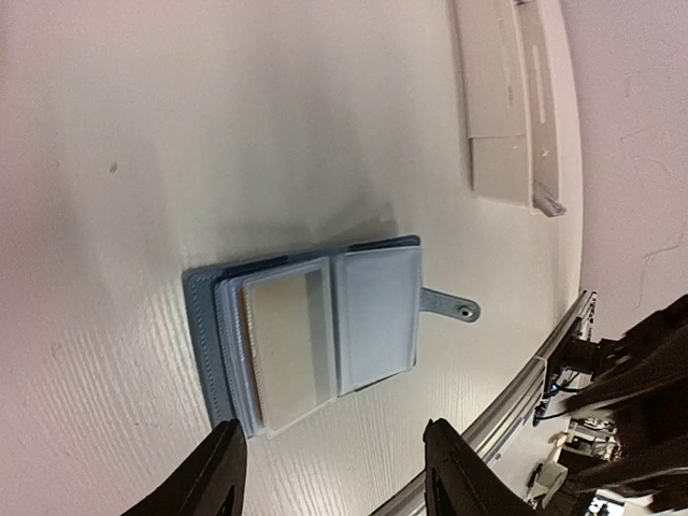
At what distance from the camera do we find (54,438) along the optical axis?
0.423 ft

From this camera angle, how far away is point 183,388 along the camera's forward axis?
17.4cm

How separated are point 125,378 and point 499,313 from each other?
1.245 feet

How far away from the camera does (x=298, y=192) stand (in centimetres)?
20.7

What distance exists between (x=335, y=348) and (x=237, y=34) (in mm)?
194

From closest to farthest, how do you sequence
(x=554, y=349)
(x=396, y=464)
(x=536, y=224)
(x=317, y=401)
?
(x=317, y=401) < (x=396, y=464) < (x=536, y=224) < (x=554, y=349)

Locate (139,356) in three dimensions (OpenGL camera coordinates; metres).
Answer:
(-0.096, -0.051, -0.158)

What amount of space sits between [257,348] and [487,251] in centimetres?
26.7

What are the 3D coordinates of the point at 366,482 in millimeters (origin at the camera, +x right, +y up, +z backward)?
(28, -203, -279)

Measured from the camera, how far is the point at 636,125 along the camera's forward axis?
1.691ft

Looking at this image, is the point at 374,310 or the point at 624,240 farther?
the point at 624,240

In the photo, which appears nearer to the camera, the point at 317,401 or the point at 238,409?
the point at 238,409

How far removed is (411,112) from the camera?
0.853 ft

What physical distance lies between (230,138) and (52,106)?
3.60 inches

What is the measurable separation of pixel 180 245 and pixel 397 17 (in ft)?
0.752

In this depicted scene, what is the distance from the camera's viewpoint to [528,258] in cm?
43.4

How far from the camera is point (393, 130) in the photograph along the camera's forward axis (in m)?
0.251

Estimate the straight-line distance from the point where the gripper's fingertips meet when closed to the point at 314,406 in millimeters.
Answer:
128

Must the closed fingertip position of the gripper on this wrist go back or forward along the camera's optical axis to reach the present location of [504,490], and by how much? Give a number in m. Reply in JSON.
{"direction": "back", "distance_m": 0.035}

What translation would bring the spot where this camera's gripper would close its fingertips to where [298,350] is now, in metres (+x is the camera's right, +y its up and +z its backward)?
(-0.020, -0.003, -0.108)

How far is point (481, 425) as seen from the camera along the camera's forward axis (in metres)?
0.408

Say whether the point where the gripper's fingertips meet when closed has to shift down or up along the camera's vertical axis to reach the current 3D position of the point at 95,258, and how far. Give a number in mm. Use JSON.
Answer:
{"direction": "up", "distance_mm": 50}

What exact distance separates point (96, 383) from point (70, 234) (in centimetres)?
7.2

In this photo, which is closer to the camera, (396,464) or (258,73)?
(258,73)

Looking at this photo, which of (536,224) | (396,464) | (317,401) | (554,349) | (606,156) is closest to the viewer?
(317,401)

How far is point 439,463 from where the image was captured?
80 mm

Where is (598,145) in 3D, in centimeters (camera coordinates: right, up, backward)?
(53.6, 21.5, -59.0)
